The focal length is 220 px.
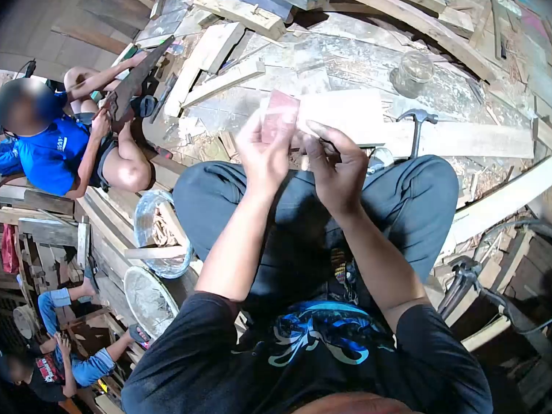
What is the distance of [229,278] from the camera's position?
1.089 feet

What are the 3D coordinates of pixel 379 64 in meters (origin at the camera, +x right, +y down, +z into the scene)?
(0.336, -0.475, 0.576)

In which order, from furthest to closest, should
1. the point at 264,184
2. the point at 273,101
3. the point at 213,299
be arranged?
the point at 213,299, the point at 264,184, the point at 273,101

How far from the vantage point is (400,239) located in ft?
1.247

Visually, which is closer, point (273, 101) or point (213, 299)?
point (273, 101)

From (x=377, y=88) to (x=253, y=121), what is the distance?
0.533m

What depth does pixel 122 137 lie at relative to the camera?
0.772m

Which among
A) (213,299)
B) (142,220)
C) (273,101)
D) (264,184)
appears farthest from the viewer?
(142,220)

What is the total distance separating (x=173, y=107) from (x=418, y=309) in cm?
106.7

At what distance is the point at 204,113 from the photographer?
0.824 metres

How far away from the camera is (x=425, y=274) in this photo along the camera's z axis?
380mm

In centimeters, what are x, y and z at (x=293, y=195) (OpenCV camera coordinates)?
(3.7, -2.5, 47.1)

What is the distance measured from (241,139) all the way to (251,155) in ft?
0.085

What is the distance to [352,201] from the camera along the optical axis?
0.884 feet

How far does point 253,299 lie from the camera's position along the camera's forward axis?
457mm

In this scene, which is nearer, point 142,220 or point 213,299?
point 213,299

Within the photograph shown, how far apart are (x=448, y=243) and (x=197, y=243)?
694 millimetres

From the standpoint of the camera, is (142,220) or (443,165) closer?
(443,165)

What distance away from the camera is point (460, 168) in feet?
1.676

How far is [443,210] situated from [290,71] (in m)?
0.660

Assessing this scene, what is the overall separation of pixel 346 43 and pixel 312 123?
62.3 centimetres

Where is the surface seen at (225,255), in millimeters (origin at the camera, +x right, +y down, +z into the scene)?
(-77, 73, 329)

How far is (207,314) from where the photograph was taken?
288 mm
